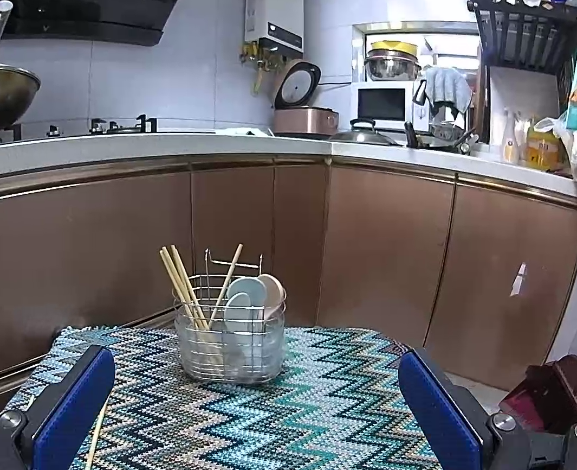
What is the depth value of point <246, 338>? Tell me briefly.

The camera is 403 mm from point <246, 338>.

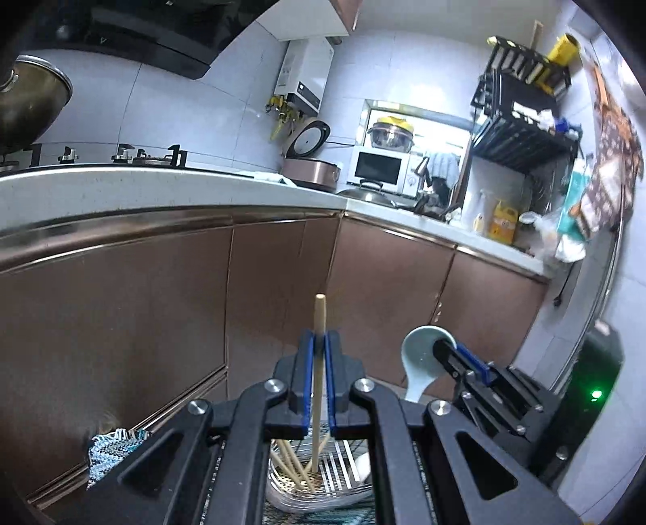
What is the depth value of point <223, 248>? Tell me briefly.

The camera is 386 mm from point <223, 248>.

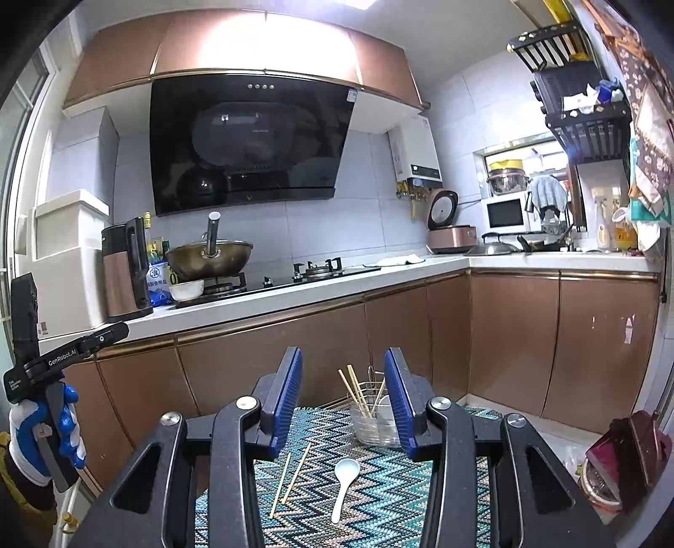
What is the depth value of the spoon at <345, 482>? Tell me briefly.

The camera is 393 mm from the spoon at <345, 482>.

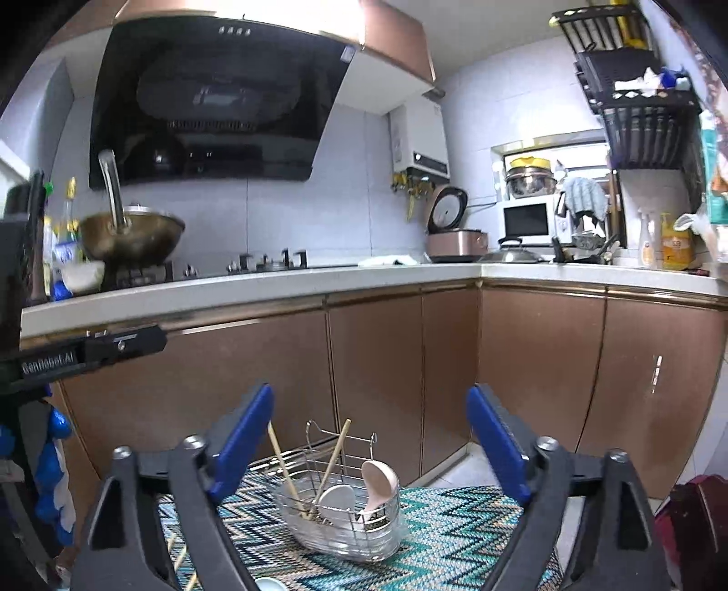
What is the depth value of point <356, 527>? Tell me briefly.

The camera is 220 mm from point <356, 527>.

